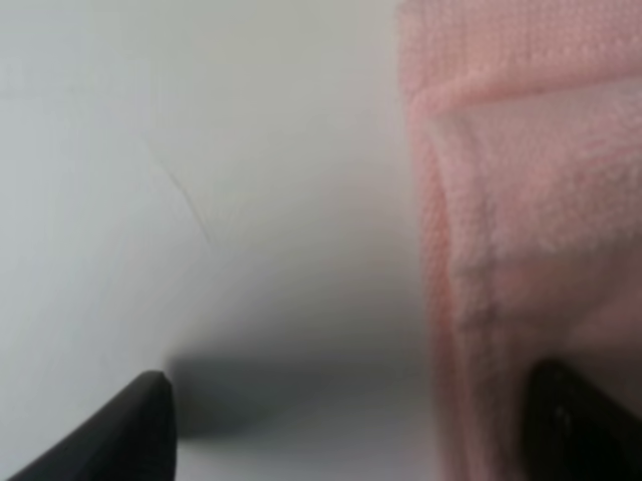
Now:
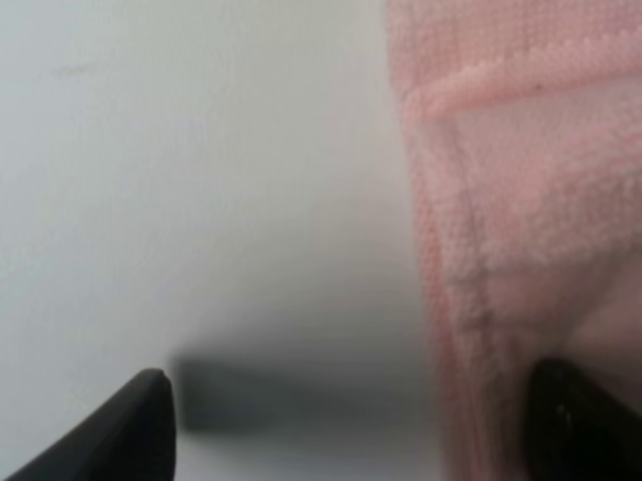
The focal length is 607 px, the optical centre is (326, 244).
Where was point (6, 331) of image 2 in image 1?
out of view
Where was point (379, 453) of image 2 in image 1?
out of view
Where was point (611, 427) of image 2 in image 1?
on the gripper
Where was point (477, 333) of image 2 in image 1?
moved
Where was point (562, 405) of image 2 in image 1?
on the gripper
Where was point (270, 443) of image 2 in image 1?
out of view
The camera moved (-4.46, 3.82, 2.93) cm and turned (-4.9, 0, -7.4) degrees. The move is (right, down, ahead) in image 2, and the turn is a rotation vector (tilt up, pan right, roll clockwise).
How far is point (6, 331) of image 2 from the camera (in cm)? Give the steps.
Same point in image 1: out of view, so can't triangulate
Depth ≈ 11.9 cm
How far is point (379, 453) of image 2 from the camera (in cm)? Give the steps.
Same point in image 1: out of view, so can't triangulate
Depth ≈ 12.1 cm
